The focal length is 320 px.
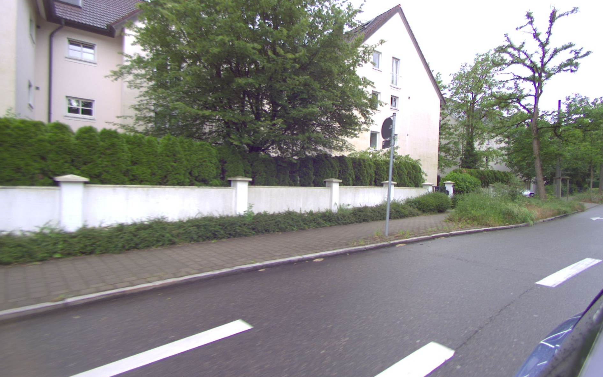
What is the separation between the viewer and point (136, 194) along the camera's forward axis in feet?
23.1

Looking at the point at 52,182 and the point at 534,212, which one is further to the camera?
the point at 534,212

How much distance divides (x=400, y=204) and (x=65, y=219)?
11.5 m

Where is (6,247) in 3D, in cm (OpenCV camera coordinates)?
(-480, 92, 508)

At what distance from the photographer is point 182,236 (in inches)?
274

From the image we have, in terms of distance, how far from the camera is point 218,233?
7500mm

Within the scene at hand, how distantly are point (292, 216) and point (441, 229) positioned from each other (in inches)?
178

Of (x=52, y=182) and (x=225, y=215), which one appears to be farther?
(x=225, y=215)

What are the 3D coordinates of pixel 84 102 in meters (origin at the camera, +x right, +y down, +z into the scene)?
(-12.37, -4.71, 17.77)

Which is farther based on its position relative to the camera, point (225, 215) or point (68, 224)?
point (225, 215)

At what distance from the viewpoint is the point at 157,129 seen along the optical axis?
10.6 m

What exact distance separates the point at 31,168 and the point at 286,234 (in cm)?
556

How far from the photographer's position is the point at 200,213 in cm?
807

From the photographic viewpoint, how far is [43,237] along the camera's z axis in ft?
18.1

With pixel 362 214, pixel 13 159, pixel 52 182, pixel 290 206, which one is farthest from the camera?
pixel 362 214

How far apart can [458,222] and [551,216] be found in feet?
19.4

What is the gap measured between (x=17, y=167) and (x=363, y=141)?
1813cm

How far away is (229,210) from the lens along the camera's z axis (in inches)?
343

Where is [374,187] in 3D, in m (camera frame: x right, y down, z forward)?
(3.10, -0.03, 13.43)

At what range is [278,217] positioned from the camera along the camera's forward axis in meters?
9.03

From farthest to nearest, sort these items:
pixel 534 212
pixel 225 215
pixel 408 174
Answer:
pixel 408 174, pixel 534 212, pixel 225 215

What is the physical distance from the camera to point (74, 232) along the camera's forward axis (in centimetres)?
604

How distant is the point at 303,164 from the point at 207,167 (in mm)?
3666
